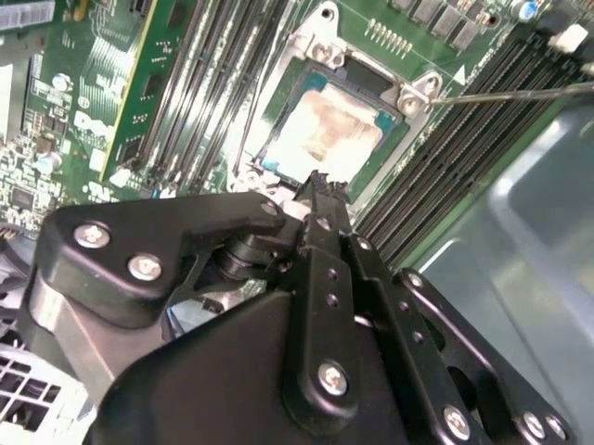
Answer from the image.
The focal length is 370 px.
* **the surface at <98, 14> distance to camera (millimetres):** 153
* **d(the surface at <76, 315>, the surface at <285, 73>) (millimetres):** 134
* **the surface at <76, 315>/the surface at <372, 135> closer to camera:** surface at <76, 315>
* **the surface at <309, 79> camera depth (millimetres):** 162
